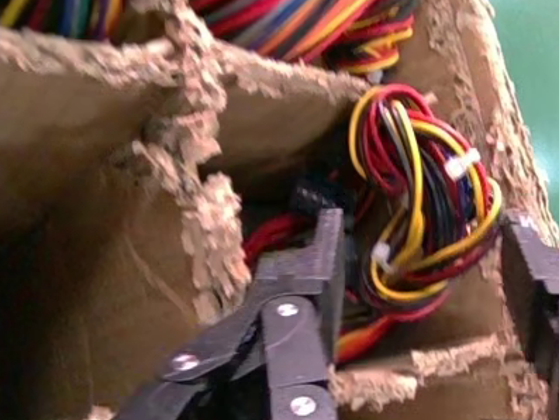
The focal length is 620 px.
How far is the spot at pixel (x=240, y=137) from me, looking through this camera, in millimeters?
about 197 mm
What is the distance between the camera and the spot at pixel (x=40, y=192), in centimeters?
about 20.7 cm
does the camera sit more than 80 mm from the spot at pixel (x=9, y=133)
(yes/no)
yes
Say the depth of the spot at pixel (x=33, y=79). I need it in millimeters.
about 140 mm
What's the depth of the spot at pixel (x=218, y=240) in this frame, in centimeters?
about 15.0 cm
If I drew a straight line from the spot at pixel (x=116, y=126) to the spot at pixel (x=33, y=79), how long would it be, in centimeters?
about 3.0 cm
